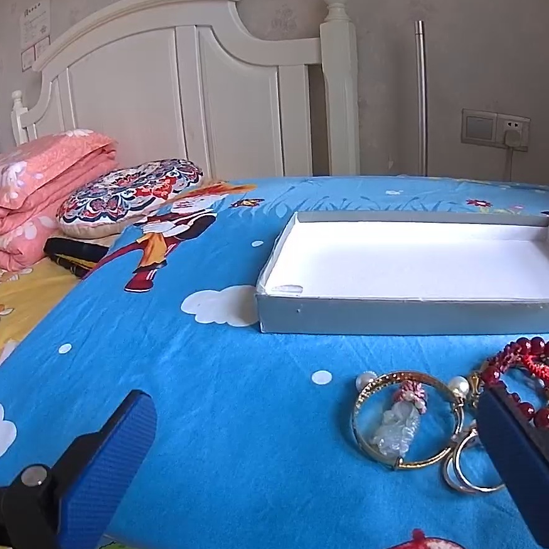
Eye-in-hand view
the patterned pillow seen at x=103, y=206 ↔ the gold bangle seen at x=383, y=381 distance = 28.4 inches
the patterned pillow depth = 27.8 inches
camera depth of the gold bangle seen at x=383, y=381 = 8.4 inches
